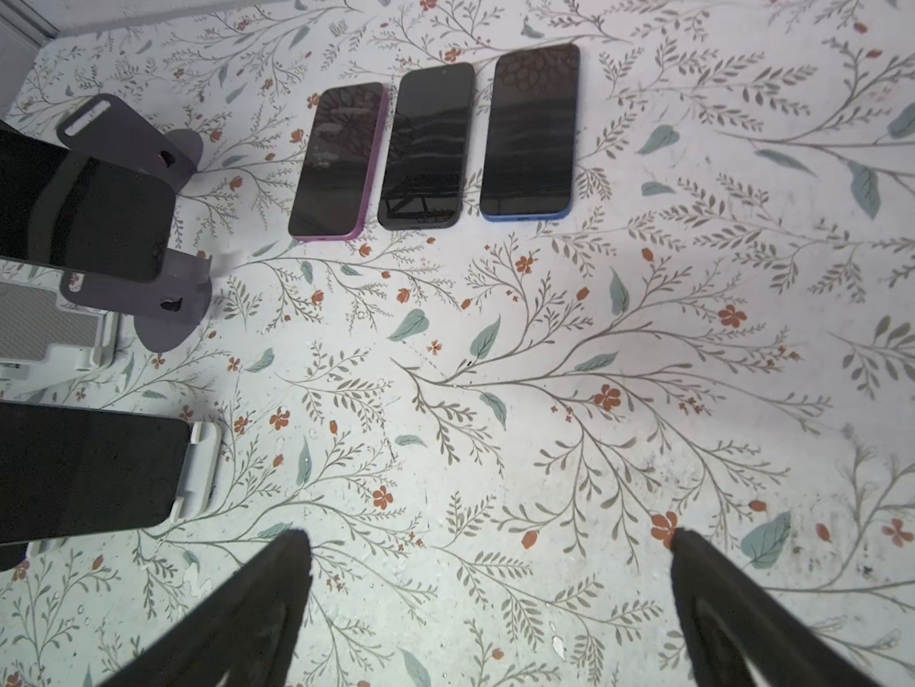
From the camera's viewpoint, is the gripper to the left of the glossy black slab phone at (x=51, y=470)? no
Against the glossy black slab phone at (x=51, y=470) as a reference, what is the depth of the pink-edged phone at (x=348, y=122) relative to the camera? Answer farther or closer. farther
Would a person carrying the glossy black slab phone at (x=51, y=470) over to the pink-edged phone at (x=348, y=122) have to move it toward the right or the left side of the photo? right
